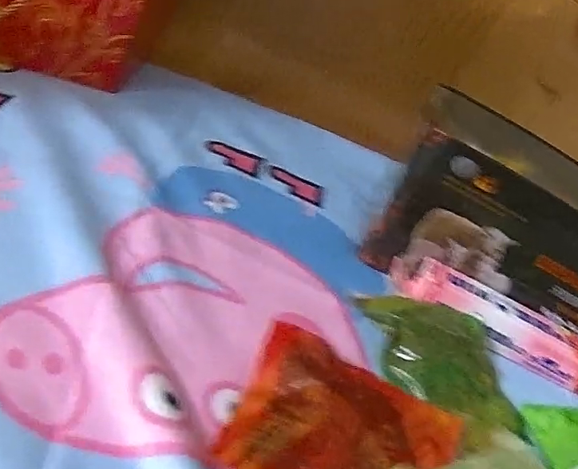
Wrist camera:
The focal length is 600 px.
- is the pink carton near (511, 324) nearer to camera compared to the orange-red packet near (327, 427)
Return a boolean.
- False
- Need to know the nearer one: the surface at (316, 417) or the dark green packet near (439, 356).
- The surface at (316, 417), it seems.
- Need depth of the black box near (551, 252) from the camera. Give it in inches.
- The black box near (551, 252) sits about 11.2 in away.
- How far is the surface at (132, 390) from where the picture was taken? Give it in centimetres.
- That's 18.9 cm.
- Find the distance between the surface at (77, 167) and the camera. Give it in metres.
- I'd estimate 0.285 m.
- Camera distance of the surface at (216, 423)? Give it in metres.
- Close to 0.197 m.
